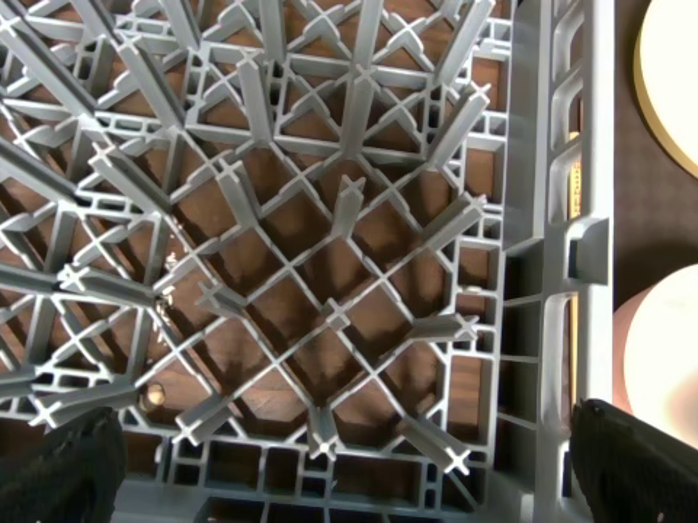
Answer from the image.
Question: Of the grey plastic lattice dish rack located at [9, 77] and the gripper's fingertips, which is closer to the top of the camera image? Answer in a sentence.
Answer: The grey plastic lattice dish rack located at [9, 77] is nearer the top of the camera image than the gripper's fingertips.

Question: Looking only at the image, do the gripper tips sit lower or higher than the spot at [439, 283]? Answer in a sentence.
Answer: The gripper tips are lower in the image.

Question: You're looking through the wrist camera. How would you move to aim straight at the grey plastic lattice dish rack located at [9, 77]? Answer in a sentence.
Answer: In the plane at right angles to the fingers, the tool must move to align with the grey plastic lattice dish rack by 7.8 inches left and 1.9 inches up.

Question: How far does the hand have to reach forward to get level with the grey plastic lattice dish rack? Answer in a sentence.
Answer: Along where the gripper points, the separation between its tips and the grey plastic lattice dish rack is 9.0 inches.

